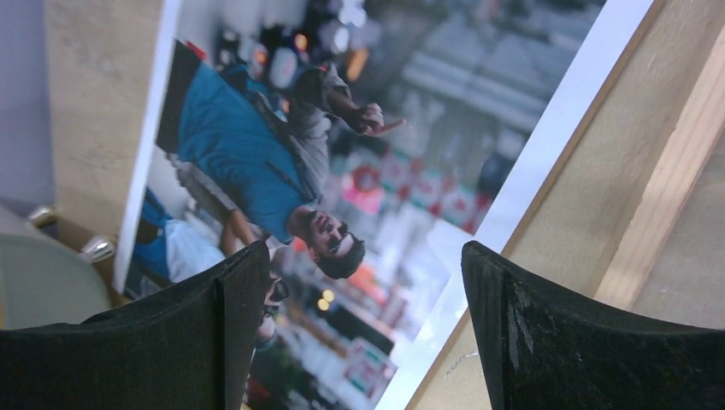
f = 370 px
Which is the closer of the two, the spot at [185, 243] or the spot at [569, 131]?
The spot at [569, 131].
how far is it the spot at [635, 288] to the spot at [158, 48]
363 mm.
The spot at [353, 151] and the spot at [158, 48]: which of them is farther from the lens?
The spot at [158, 48].
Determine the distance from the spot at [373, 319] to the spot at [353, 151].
112 mm.
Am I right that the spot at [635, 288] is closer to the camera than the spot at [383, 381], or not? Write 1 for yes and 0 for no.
1
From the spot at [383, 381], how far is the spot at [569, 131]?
192 mm.
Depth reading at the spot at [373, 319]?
248 mm.
